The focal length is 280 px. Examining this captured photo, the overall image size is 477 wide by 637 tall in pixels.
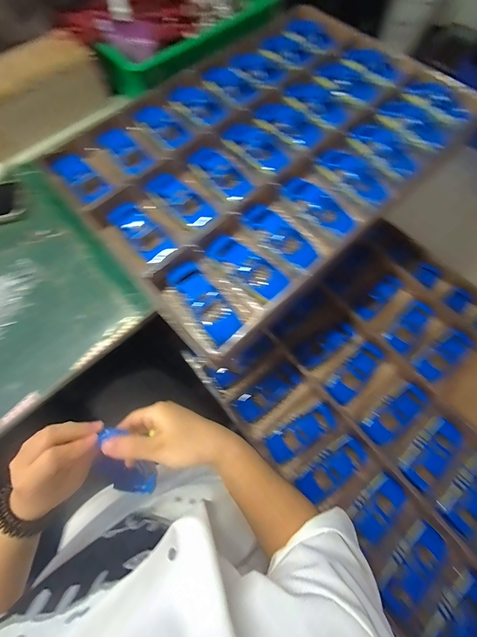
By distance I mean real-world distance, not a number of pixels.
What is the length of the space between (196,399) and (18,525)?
1.025 feet

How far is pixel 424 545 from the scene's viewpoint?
1.431 feet

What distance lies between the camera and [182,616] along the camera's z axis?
18.0cm

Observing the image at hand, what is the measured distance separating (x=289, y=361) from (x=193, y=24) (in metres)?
0.695

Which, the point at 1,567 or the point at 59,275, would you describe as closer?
the point at 1,567

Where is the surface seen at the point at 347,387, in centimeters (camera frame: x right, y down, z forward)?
(20.6, 12.7, 51.9)

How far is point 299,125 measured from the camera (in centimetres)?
48.1

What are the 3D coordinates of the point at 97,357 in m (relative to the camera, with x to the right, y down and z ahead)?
(-0.194, 0.053, 0.396)

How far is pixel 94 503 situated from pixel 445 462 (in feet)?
1.882

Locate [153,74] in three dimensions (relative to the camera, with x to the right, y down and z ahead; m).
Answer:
(-0.169, -0.493, 0.547)

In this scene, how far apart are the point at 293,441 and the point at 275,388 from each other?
3.78 inches

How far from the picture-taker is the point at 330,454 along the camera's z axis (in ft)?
1.580

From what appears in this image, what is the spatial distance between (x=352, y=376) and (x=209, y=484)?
1.023 feet

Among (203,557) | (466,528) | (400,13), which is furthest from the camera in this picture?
(400,13)

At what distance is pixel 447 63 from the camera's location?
166.3 centimetres

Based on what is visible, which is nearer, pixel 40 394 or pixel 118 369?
pixel 40 394

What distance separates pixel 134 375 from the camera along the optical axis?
534 millimetres

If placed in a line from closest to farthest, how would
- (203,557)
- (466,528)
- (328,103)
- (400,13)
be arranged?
(203,557), (466,528), (328,103), (400,13)

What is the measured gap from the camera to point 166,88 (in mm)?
517

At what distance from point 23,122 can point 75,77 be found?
126 mm

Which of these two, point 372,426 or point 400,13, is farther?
point 400,13

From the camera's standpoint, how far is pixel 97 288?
1.399 ft

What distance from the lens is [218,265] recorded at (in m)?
0.408
